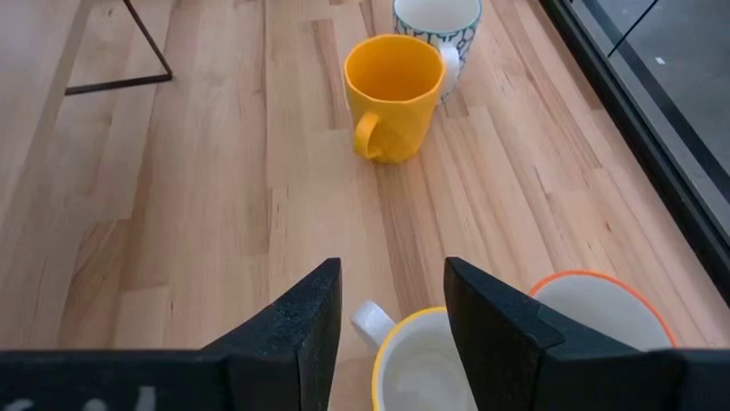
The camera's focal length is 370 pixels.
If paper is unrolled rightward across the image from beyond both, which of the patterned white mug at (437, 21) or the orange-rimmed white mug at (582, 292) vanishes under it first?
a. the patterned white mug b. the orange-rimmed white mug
a.
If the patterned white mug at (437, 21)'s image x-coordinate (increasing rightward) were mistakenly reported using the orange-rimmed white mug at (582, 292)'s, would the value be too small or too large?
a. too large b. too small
a.
